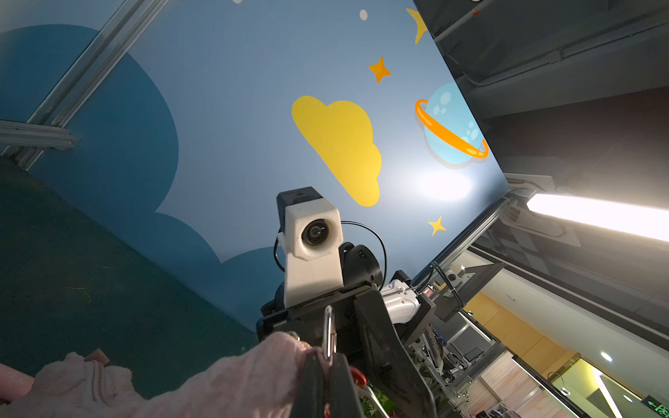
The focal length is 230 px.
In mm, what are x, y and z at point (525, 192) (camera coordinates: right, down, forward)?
(607, -102, 723)

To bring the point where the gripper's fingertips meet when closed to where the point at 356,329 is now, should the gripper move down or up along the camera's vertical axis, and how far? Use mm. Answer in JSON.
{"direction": "down", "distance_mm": 26}

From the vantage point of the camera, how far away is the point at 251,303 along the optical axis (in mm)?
733

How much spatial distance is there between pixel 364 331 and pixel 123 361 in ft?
1.44

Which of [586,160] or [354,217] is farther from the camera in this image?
[586,160]

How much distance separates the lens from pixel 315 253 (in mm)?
167

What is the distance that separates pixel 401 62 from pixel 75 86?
2.409 ft

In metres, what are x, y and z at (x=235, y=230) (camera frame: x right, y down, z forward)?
(-0.268, 0.010, 0.663)

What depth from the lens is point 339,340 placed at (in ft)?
0.60

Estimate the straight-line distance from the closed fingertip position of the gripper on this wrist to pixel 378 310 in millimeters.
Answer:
101

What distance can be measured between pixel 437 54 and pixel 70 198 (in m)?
0.98

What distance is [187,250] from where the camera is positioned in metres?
0.65

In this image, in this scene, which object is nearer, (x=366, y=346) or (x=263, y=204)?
(x=366, y=346)

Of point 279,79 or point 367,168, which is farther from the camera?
point 367,168

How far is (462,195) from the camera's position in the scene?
2.503ft

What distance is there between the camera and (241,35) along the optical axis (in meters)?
0.54

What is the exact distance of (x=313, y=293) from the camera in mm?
200

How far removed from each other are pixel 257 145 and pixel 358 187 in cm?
30.2

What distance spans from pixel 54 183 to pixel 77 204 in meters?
0.06

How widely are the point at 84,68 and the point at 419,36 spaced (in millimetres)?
756

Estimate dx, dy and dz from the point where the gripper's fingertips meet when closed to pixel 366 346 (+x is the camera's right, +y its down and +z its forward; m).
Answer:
(0.028, 0.036, 0.085)

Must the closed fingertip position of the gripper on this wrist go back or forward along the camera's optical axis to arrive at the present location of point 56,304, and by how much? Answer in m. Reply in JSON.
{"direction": "forward", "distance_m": 0.270}

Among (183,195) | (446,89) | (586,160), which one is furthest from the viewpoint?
(586,160)

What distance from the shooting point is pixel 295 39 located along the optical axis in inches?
22.18

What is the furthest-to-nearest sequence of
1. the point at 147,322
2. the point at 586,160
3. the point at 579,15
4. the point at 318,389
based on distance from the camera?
1. the point at 586,160
2. the point at 579,15
3. the point at 147,322
4. the point at 318,389

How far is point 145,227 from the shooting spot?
0.61m

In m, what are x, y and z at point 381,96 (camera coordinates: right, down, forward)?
(0.139, -0.332, 0.634)
